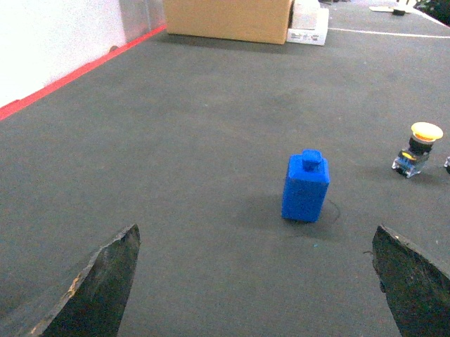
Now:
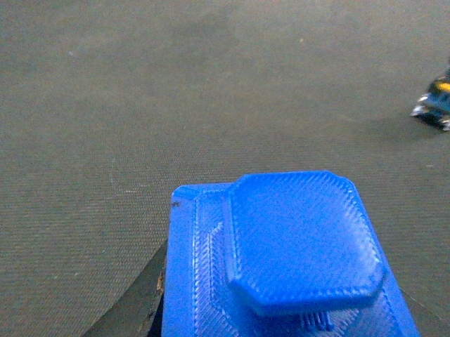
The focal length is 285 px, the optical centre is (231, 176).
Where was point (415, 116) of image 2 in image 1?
[393, 168]
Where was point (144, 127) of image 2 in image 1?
[248, 149]
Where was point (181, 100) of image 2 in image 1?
[267, 140]
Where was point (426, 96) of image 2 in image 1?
[397, 158]
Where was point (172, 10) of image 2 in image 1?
[262, 87]
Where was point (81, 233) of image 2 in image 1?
[223, 186]
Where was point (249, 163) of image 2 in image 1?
hidden
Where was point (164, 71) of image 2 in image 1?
[258, 124]
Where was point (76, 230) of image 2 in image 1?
[221, 185]
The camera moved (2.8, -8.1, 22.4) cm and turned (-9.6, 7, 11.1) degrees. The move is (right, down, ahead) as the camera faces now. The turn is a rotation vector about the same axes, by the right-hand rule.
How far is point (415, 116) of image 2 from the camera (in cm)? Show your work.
Match in image 1: (393, 168)
Lens distortion: small
Corrected for the turn = (393, 168) rotated by (9.6, -7, -11.1) degrees = (345, 95)
Parallax in x = 345 - 415 = -70 px
Pixels from centre = 345 - 231 = 114 px
Depth = (focal length · move right - pixels from centre · move ahead) / parallax = (285 · 2.8 - 114 · 22.4) / (-70) = (798 - 2553.6) / (-70) = -1755.6 / (-70) = 25.1 cm
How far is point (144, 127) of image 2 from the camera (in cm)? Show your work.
Match in image 1: (248, 149)
Lens distortion: small
Corrected for the turn = (248, 149) rotated by (9.6, -7, -11.1) degrees = (203, 100)
Parallax in x = 203 - 144 = 59 px
Pixels from centre = 203 - 231 = -28 px
Depth = (focal length · move right - pixels from centre · move ahead) / parallax = (285 · 2.8 - (-28) · 22.4) / 59 = (798 - (-627.2)) / 59 = 1425.2 / 59 = 24.2 cm
